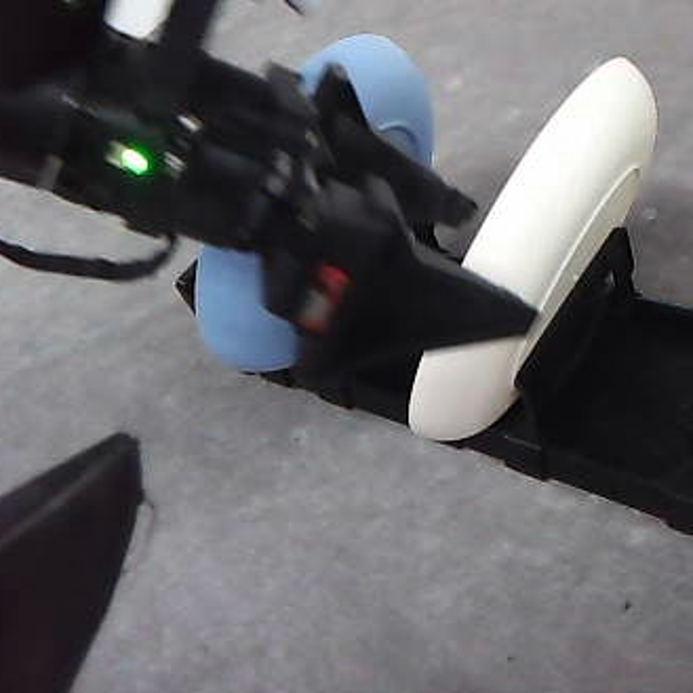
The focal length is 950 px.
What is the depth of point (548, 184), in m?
0.33
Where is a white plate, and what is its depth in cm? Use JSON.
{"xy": [571, 188], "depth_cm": 33.0}
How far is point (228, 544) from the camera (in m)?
0.50
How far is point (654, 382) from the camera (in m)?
0.49
